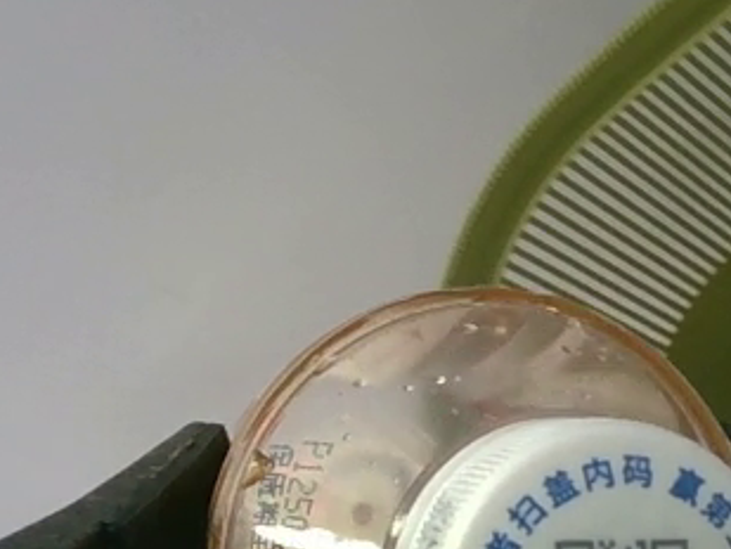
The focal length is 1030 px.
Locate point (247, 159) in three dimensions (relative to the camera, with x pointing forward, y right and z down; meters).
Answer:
(0.463, -0.049, -0.050)

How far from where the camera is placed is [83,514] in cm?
11.2

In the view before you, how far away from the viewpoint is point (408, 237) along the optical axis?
1.637ft

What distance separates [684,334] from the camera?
14.99 inches

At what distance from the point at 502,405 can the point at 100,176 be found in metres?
0.387

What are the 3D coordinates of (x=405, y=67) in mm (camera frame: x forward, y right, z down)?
(419, 18, -83)

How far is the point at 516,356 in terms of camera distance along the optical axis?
12.0 centimetres

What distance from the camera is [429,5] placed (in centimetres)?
39.6

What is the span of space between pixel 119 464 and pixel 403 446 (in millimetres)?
601

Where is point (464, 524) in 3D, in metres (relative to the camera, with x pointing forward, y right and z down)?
(0.085, 0.009, 0.021)

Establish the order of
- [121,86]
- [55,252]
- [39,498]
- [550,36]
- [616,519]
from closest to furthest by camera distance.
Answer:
[616,519] < [550,36] < [121,86] < [55,252] < [39,498]

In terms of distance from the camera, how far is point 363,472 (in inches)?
4.42

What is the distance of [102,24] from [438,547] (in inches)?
14.30

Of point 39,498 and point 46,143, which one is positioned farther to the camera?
point 39,498

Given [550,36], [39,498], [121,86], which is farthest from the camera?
[39,498]

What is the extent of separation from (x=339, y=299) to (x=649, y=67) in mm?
247

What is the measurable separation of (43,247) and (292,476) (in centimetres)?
42.3

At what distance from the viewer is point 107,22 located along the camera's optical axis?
412 mm

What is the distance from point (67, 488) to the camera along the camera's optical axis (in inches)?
28.07

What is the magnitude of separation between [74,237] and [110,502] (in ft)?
1.340

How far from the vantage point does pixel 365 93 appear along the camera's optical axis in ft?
1.412

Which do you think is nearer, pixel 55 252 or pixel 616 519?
pixel 616 519

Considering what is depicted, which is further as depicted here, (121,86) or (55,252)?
(55,252)
